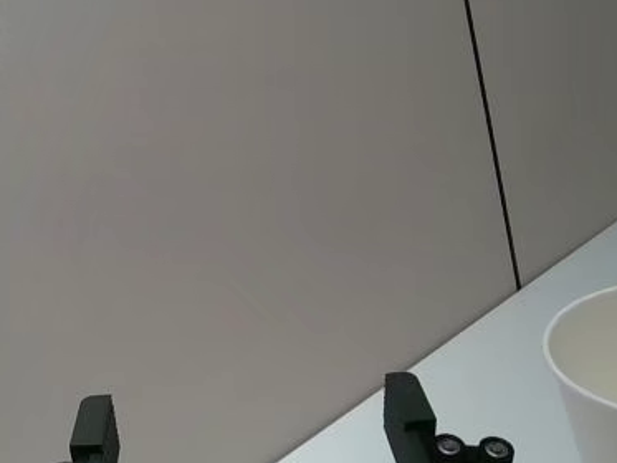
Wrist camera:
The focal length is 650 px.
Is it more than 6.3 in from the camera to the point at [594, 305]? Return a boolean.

true

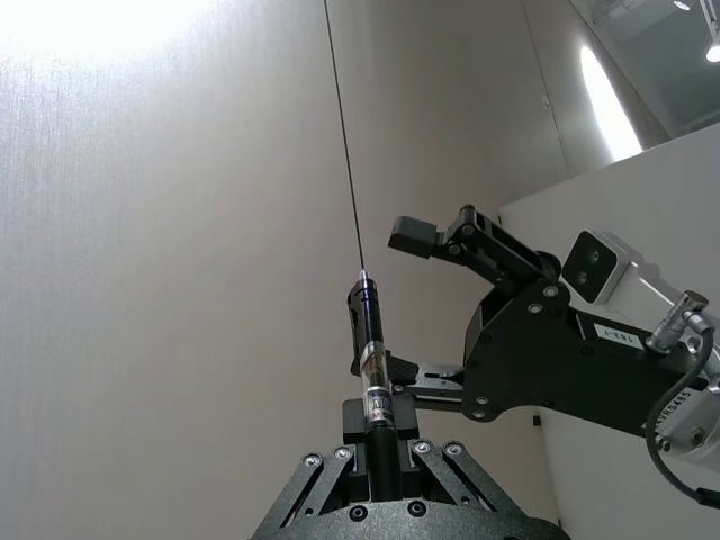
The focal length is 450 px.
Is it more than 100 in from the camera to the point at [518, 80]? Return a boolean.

false

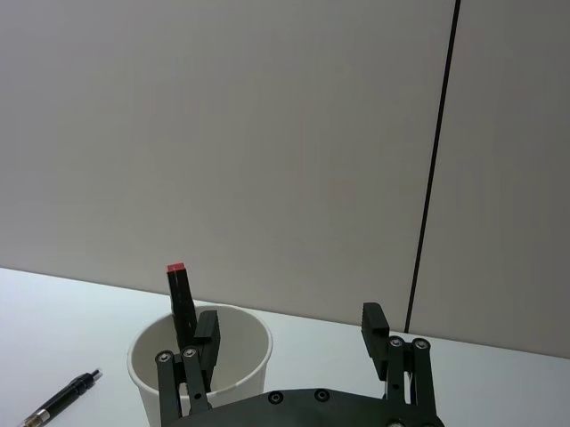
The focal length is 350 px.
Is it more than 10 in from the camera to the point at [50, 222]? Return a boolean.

true

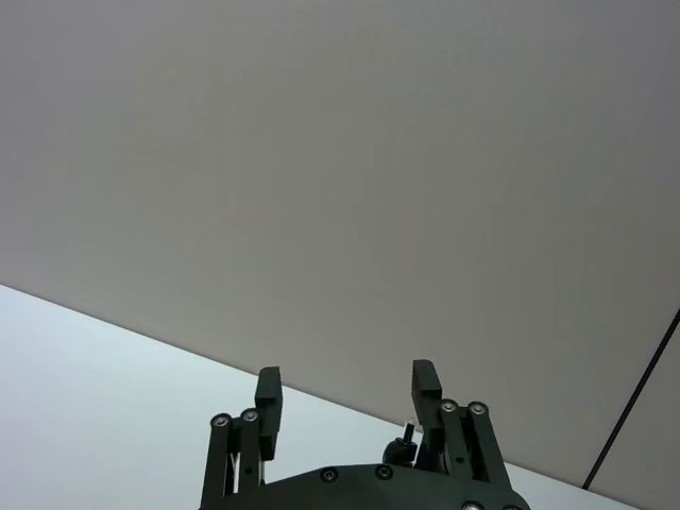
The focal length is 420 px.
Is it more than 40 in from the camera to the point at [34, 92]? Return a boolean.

false

